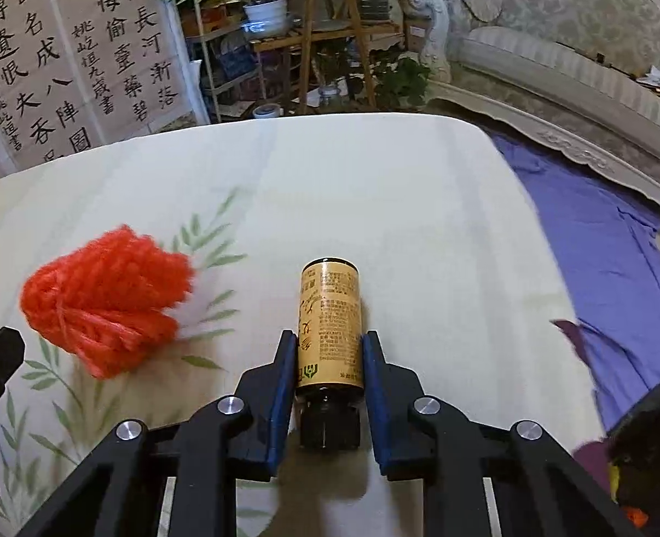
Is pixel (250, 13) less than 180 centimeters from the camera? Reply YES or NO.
YES.
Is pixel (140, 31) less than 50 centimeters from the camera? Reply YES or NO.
NO.
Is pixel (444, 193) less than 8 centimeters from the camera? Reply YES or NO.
NO.
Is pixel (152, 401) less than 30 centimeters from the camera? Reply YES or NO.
YES.
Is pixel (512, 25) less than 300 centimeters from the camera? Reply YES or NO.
YES.
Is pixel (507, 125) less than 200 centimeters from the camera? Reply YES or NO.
YES.
